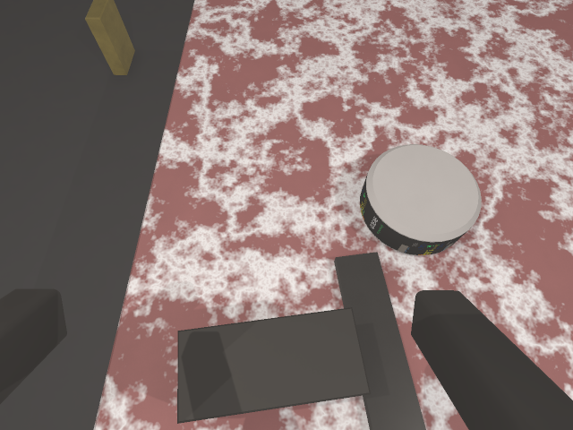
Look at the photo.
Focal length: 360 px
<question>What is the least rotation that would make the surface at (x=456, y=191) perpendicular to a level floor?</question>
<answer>About 90°.</answer>
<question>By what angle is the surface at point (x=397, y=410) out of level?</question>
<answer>About 0°.</answer>
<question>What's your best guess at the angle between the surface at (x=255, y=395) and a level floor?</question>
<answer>About 0°.</answer>
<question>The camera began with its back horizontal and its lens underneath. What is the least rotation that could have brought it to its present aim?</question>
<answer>About 28°.</answer>
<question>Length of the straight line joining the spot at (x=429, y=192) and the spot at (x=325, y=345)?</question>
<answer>About 14.5 centimetres.</answer>
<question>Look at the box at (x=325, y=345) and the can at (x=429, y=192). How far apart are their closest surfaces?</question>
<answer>About 7.6 centimetres.</answer>
